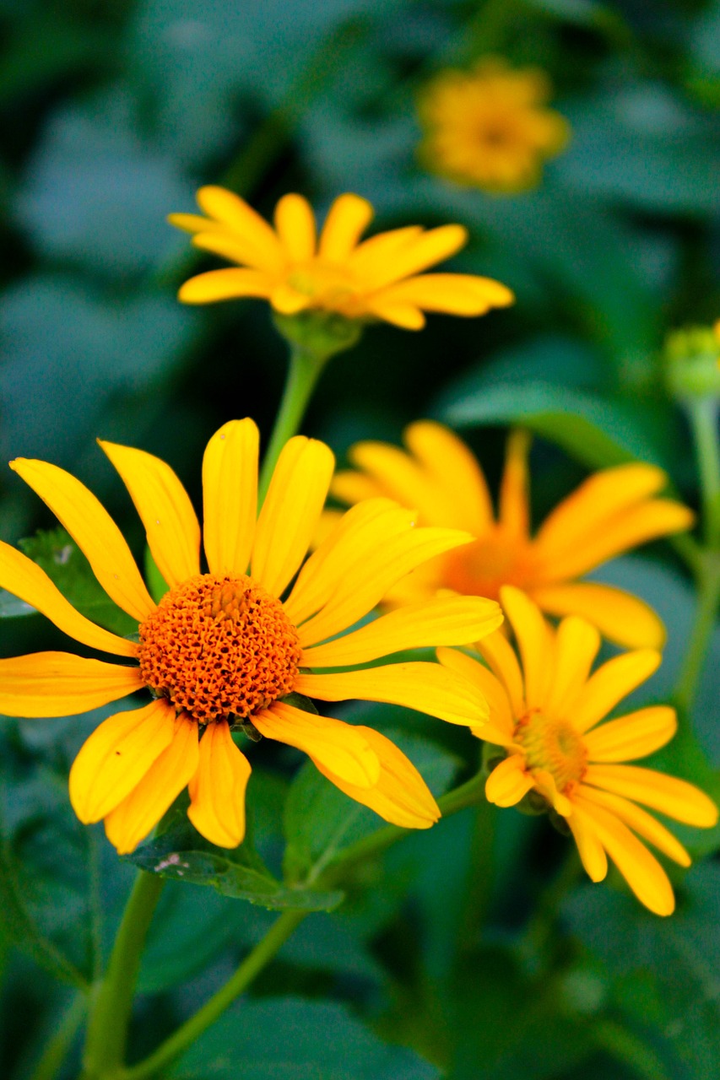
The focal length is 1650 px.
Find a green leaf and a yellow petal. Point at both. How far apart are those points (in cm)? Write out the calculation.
Green leaf: at (225, 870), depth ≈ 19.0 cm
Yellow petal: at (410, 631), depth ≈ 19.4 cm
Offset across the image ≈ 3.5 cm
Depth offset = 19.4 - 19.0 = 0.4 cm
Straight-line distance = √(offset across the image² + depth offset²) = √(3.5² + 0.4²) = 3.5 cm
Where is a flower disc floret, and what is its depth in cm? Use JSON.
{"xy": [219, 647], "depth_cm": 19.8}
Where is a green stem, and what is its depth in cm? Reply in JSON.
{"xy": [289, 408], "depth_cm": 24.4}
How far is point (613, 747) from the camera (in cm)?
21.3
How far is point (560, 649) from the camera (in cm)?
22.0
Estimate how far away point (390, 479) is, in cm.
30.4
